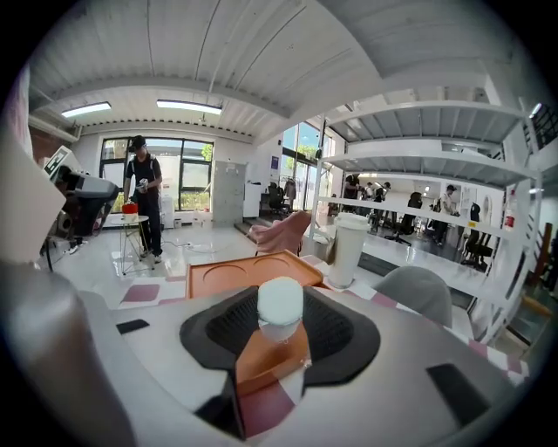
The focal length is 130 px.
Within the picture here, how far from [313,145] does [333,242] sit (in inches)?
279.73

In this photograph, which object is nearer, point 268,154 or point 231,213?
point 231,213

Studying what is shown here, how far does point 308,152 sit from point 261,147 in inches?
106.18

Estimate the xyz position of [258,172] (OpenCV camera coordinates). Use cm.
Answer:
(-76.5, -174.4, 436.6)

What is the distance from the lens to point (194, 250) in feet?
6.994

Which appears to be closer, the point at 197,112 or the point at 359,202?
the point at 359,202

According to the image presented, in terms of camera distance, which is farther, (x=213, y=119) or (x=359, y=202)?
(x=213, y=119)

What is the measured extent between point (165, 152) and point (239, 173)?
2.380 meters

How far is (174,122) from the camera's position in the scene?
8.252 ft

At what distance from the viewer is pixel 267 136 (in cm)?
334.3

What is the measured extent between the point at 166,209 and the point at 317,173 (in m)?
3.702

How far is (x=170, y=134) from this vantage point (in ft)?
8.839

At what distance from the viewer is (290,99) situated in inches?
78.51

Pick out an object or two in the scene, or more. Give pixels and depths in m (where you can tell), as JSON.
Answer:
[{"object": "cup", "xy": [349, 248], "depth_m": 0.290}, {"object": "box lid", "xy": [234, 272], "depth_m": 0.247}, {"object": "white cap", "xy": [280, 306]}]

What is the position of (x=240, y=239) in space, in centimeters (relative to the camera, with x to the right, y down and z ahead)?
(-91.2, 38.3, 288.5)

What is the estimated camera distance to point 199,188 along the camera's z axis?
3694mm

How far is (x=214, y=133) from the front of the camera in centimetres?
321.1

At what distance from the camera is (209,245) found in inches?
94.59
